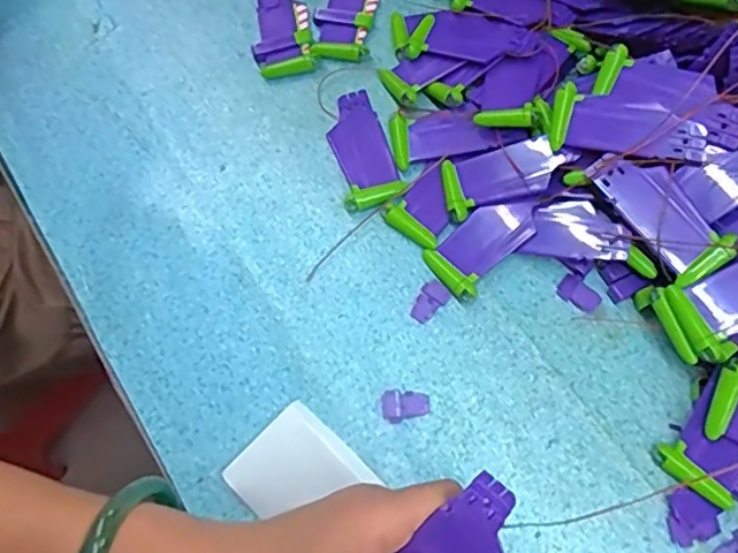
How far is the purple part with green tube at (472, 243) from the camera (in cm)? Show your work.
Endpoints: (443, 284), (532, 199)
True span ≈ 7.7 cm
Span in pixels = sqrt((532 - 443)^2 + (284 - 199)^2) = 123 px
Focal length ≈ 640 px
Distance = focal length * true span / span in pixels = 640 * 7.7 / 123 = 40.1 cm
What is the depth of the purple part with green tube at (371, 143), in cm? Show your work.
Endpoints: (340, 96), (384, 203)
True span ≈ 7.9 cm
Span in pixels = sqrt((384 - 340)^2 + (203 - 96)^2) = 116 px
Distance = focal length * true span / span in pixels = 640 * 7.9 / 116 = 43.6 cm
